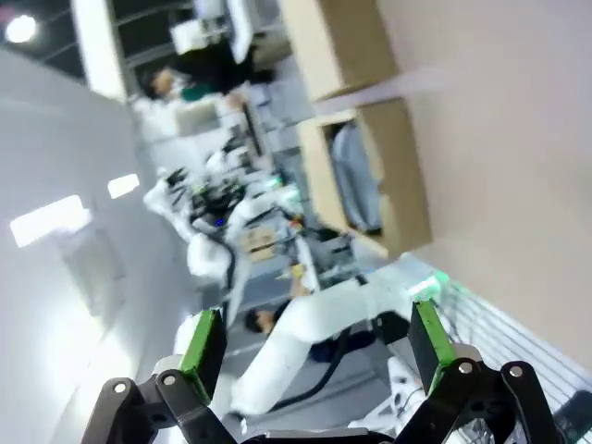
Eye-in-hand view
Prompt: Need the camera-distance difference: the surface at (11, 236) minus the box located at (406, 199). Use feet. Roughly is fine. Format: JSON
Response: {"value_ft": 4}

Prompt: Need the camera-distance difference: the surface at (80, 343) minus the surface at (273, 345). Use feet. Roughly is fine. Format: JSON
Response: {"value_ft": 4}

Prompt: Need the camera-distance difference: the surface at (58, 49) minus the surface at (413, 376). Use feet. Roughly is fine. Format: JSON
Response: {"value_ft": 9}

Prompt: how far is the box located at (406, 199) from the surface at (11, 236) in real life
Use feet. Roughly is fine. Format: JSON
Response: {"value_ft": 7}

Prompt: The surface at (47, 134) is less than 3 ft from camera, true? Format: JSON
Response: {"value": false}

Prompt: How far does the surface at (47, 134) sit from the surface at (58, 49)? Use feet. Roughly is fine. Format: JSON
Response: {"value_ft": 9}

